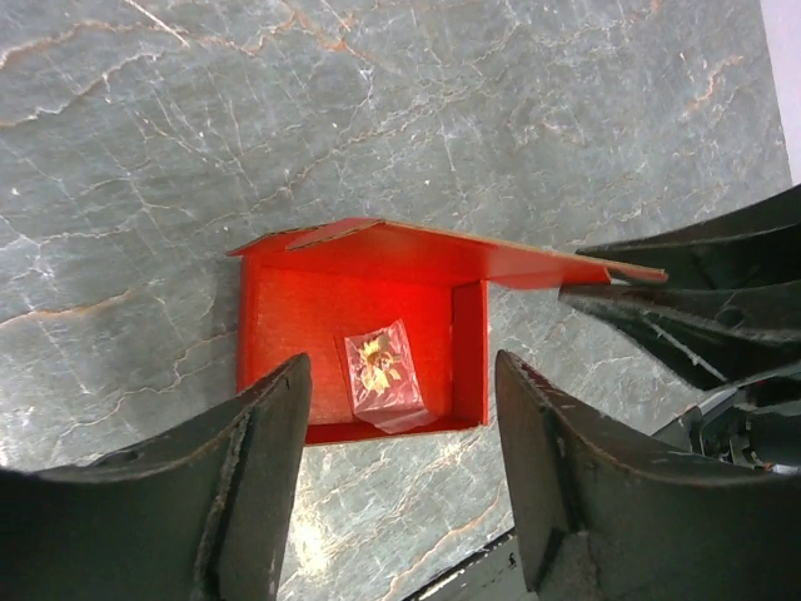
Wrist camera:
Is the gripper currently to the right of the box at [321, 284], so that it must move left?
yes
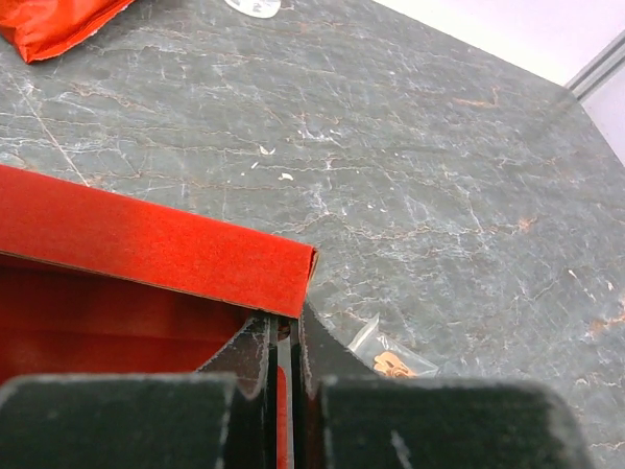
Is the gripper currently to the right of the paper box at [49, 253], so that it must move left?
yes
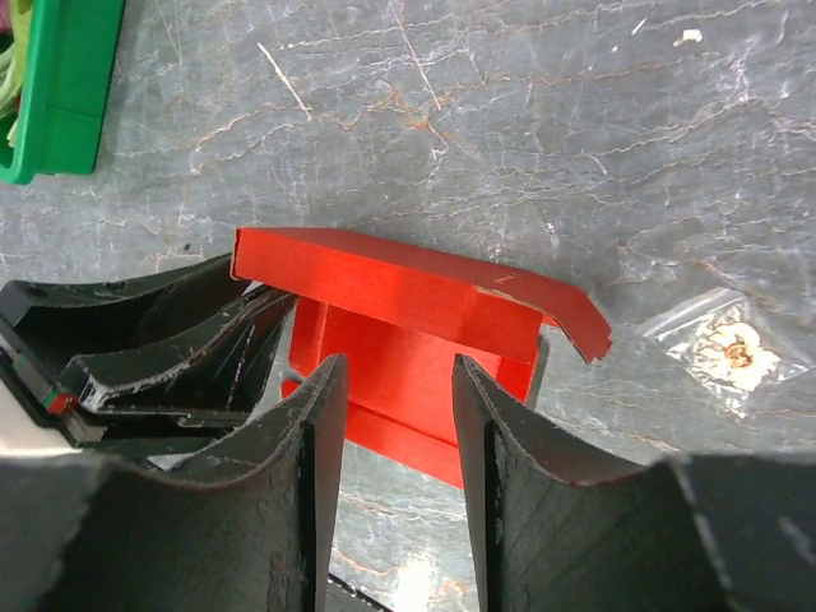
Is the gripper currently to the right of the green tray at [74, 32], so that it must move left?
yes
